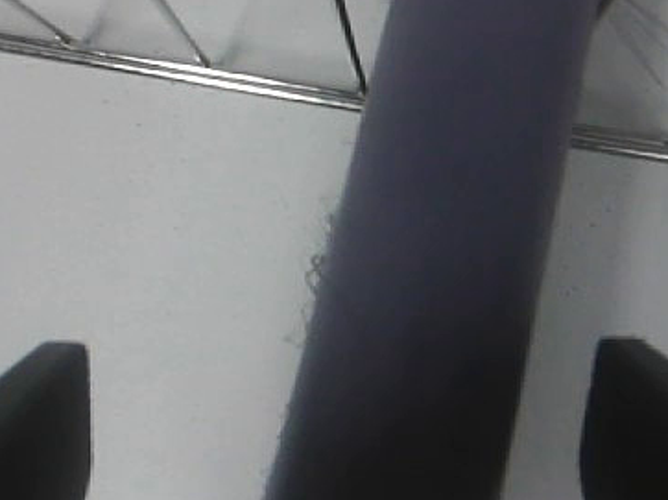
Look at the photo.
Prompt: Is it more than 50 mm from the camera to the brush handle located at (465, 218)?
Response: yep

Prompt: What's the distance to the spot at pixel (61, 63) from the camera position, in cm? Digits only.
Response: 23.3

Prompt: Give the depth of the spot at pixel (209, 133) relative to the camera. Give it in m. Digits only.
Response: 0.229

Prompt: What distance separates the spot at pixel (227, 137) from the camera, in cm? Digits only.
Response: 22.8

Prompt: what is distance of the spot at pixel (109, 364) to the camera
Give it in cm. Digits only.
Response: 23.0

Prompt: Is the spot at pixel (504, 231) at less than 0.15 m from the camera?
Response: yep

